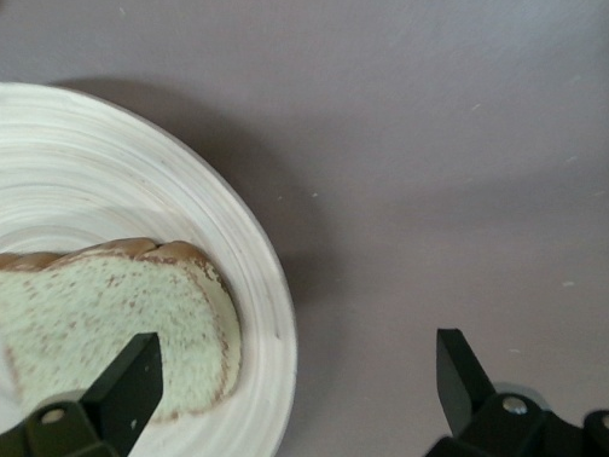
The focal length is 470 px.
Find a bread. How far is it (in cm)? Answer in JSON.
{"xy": [97, 323], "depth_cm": 26.0}
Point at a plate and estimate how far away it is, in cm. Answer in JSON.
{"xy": [61, 155], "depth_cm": 24.8}
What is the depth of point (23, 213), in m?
0.263
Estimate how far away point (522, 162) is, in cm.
27.5
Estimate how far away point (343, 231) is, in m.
0.285
